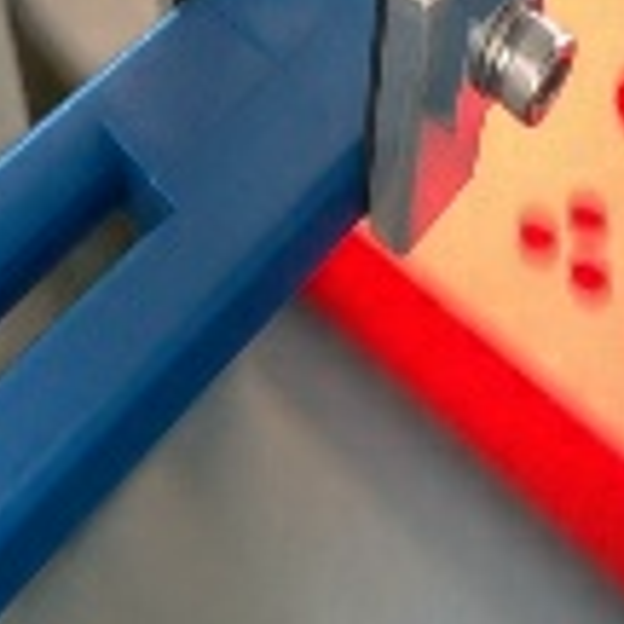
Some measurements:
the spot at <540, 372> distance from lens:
29 cm
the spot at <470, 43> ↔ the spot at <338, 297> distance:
23 cm
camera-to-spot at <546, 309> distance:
30 cm
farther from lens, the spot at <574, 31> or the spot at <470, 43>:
the spot at <574, 31>
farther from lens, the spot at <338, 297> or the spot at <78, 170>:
the spot at <338, 297>
